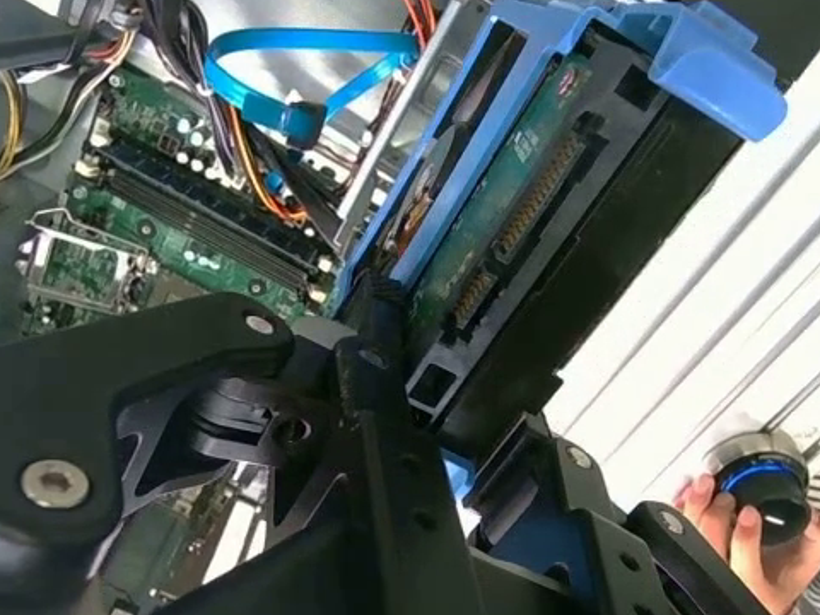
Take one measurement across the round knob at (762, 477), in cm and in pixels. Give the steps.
Physical span ≈ 7.5 cm
Opposite edges: (735, 436), (799, 532)
Span in pixels = √((799 - 735)² + (532 - 436)²) = 115 px
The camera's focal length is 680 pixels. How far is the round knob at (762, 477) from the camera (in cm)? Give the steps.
Depth = focal length × physical span / span in pixels = 680 × 7.5 / 115 = 44.3 cm
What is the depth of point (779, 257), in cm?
41.3
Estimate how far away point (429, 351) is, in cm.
12.8
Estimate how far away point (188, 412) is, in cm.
10.2
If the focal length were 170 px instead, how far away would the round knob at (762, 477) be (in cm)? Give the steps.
Depth = focal length × physical span / span in pixels = 170 × 7.5 / 115 = 11.1 cm
